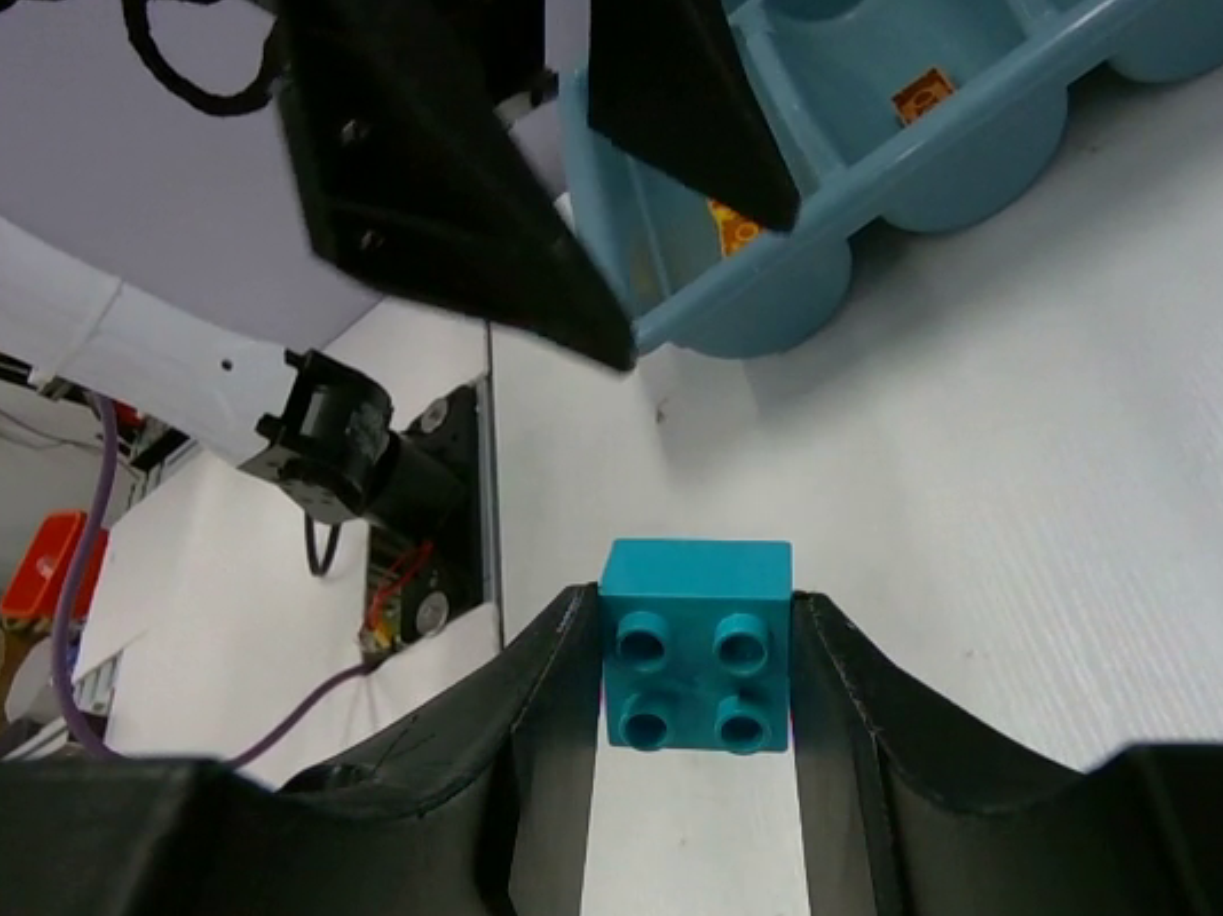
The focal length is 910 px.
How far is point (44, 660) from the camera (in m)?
2.399
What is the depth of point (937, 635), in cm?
38.3
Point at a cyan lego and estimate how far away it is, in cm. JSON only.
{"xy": [695, 610], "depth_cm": 14.3}
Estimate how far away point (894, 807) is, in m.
0.069
